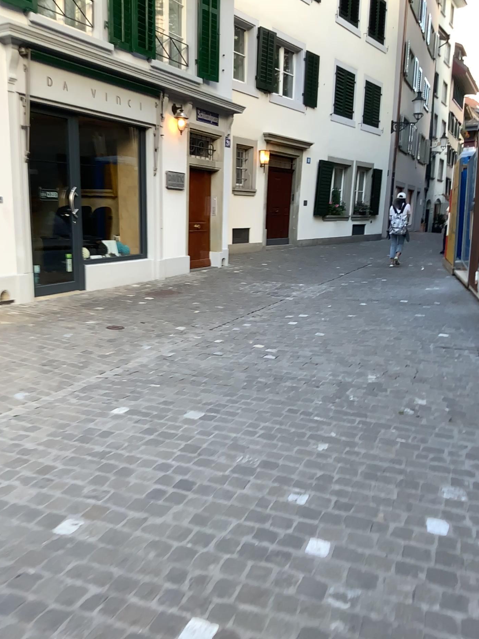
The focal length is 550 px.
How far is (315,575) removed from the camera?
6.35 feet

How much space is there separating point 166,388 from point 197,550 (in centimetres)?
191

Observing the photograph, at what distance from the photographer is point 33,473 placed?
2.69m

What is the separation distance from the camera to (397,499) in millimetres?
2417

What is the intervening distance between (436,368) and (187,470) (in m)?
2.53

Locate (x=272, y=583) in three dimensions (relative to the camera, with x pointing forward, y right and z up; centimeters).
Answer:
(190, 11, -92)

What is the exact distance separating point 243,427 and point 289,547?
1173mm

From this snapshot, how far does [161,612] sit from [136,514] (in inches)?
23.5

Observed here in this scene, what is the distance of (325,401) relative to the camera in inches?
144

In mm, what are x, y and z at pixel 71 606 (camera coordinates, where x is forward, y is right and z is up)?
(1785, -546, -937)

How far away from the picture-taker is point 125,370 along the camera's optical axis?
4.32 metres

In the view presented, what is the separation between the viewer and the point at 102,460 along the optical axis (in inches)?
111

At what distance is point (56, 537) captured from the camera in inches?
85.0

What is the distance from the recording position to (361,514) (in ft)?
7.56

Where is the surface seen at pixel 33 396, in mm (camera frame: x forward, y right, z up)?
(3715, -1403, -524)

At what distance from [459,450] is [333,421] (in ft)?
2.38

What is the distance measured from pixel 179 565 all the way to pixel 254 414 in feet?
4.94

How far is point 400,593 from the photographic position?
1.84m
